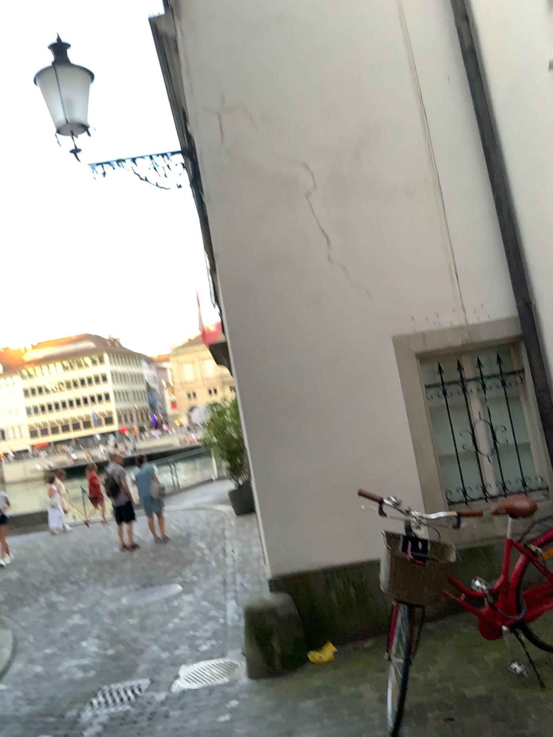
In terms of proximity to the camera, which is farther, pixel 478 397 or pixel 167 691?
pixel 478 397

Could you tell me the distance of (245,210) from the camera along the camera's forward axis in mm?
4738

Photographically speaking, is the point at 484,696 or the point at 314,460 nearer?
the point at 484,696

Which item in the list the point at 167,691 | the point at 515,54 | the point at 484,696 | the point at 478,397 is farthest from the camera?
the point at 478,397

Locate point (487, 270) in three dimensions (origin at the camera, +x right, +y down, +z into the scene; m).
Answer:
(1.59, -0.67, 4.62)

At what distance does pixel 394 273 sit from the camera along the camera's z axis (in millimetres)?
4652

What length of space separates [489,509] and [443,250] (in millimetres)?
2168

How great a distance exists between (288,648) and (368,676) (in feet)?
2.16

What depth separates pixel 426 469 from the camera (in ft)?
15.0

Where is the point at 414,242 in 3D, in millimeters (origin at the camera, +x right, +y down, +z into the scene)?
(1059, -901, 4668)

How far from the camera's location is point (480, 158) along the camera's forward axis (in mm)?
4641

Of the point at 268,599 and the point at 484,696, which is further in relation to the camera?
the point at 268,599

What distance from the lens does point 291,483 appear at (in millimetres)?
4570

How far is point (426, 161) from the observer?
15.5 ft

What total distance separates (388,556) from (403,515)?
246 millimetres

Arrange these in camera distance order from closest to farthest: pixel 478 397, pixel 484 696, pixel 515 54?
pixel 484 696, pixel 515 54, pixel 478 397

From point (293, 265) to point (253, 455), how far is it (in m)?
1.47

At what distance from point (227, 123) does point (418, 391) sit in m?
2.54

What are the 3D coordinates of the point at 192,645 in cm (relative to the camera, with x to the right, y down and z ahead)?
(-64, 223, 482)

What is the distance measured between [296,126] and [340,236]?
0.94 meters

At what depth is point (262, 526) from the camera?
4582 mm

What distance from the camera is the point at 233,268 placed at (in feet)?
15.4

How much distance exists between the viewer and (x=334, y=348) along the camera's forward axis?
15.1ft
